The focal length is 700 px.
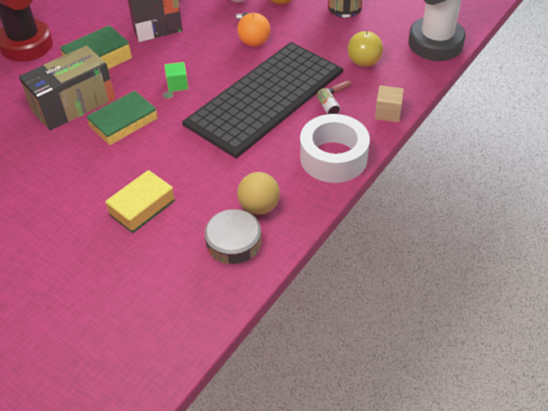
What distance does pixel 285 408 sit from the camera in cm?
182.8

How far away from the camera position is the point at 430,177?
7.690 ft

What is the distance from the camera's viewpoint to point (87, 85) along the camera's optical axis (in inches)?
49.29

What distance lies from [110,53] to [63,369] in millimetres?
642

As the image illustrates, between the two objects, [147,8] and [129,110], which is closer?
[129,110]

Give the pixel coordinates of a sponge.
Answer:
(121, 117)

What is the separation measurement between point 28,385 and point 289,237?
1.388 ft

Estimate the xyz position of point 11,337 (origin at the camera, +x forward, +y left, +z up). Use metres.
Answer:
(0.992, 0.364, -0.182)

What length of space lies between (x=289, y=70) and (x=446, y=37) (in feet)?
1.024

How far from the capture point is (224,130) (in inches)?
48.43

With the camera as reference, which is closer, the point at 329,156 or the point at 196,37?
the point at 329,156

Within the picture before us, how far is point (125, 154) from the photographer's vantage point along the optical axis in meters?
1.218

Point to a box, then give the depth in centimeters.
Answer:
(68, 87), 122.8 centimeters

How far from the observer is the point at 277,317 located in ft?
6.583

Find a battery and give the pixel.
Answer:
(328, 101)

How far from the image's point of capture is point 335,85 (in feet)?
4.294

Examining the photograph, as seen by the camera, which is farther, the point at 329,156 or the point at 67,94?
the point at 67,94

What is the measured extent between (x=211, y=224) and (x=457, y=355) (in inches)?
43.43

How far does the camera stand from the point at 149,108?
125.5 centimetres

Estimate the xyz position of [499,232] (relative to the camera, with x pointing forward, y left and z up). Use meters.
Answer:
(2.185, -0.708, -0.086)
